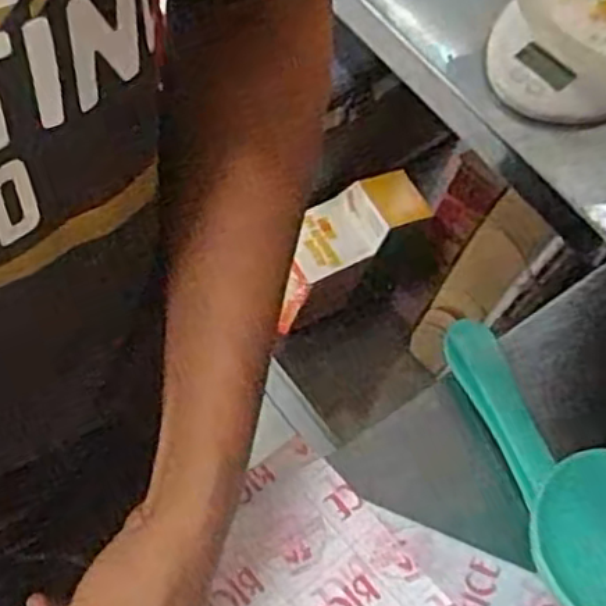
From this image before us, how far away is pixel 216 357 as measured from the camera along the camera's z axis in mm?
363

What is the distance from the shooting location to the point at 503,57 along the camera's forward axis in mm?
614

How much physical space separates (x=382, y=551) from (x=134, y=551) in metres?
0.162

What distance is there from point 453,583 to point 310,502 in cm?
8.7

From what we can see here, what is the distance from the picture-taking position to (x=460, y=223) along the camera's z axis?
1.233 meters

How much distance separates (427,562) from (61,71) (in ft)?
1.093

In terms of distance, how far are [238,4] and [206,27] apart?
0.016 m

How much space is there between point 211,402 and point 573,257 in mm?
362

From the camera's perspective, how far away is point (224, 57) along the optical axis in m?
0.353

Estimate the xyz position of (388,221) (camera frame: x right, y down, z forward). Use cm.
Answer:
(12.0, -11.7, 124.8)

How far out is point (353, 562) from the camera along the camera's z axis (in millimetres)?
450

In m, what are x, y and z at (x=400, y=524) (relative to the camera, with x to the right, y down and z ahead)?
(0.054, 0.125, 0.465)

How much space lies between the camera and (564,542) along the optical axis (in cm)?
45.9

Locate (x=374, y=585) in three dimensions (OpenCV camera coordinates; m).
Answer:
(0.038, 0.154, 0.447)

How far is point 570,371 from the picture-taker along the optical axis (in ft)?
2.010

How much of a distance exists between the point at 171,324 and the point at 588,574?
0.260 meters

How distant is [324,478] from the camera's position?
470mm

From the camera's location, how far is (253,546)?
44.5 centimetres
